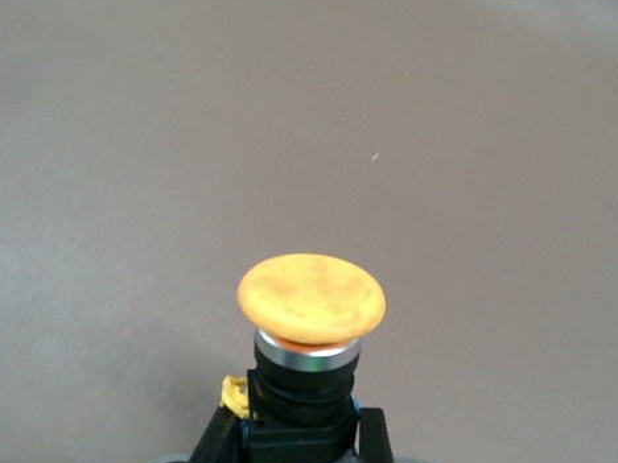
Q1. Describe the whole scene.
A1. A yellow-orange mushroom-shaped top with a silver ring beneath it sits on a black body near the bottom of the picture. A small yellow piece is attached at the side of the black part. The rest of the view is a plain, brownish-grey surface with a tiny white fleck on it.

Q2. Tell me how far into the scene the orange cap seen at <310, 300> sits, measured from the camera.
A2. 4.9 inches

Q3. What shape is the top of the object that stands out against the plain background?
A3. It is round and flattened, like a mushroom cap or a disc.

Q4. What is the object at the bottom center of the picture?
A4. A mushroom-style push button

Q5. Pixel <583, 222> — depth?
A5. 11.3 inches

